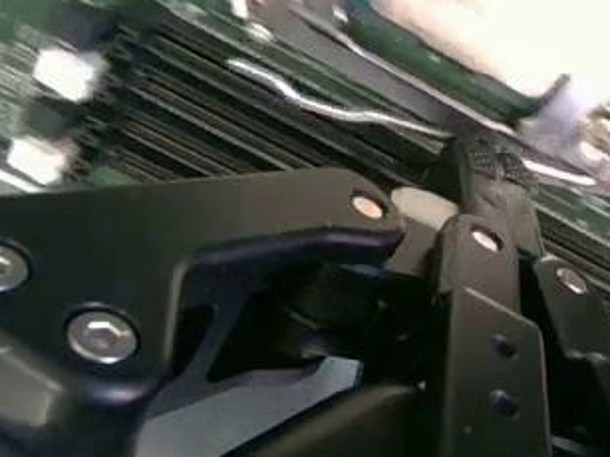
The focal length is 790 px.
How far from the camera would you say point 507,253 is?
116mm

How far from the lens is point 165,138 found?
16.9cm

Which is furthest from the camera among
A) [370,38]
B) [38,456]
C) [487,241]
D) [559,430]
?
[370,38]

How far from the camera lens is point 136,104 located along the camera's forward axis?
164 mm

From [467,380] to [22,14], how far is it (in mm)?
122

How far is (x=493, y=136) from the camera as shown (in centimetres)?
15.4

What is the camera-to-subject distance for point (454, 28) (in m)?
0.139

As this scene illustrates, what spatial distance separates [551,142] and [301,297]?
0.233ft

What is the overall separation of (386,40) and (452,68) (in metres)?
0.014

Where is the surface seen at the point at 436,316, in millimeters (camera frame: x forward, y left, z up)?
(95, -16, -11)

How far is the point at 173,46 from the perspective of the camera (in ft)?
0.510

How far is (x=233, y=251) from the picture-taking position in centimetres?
9.2

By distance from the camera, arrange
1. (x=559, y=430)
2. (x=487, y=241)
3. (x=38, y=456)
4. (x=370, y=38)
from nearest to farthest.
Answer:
(x=38, y=456), (x=559, y=430), (x=487, y=241), (x=370, y=38)

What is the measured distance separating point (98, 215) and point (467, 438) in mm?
45

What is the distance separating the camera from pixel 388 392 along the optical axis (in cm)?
8.5

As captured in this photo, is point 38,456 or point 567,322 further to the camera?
point 567,322

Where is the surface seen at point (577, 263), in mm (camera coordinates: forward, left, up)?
(167, -60, -8)

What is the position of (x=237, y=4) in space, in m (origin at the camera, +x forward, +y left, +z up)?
(0.148, 0.012, 0.041)

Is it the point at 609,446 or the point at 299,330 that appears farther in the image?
the point at 299,330

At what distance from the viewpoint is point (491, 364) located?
0.280ft

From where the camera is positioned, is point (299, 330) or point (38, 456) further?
point (299, 330)

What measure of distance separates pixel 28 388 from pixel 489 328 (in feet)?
0.163
